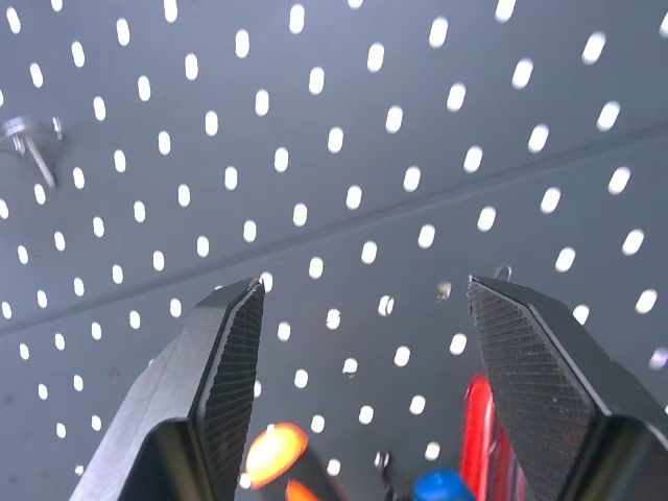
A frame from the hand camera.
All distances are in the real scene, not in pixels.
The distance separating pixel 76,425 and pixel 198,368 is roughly 17.7 cm.
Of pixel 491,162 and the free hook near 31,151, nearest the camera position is pixel 491,162.
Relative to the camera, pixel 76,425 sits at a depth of 19.5 cm.
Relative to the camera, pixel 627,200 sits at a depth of 14.0 cm.
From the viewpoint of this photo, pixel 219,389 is 6.7 cm away.
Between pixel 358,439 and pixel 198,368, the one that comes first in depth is pixel 198,368.
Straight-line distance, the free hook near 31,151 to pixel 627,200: 23.6 cm.
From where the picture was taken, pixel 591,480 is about 6.1 cm away.
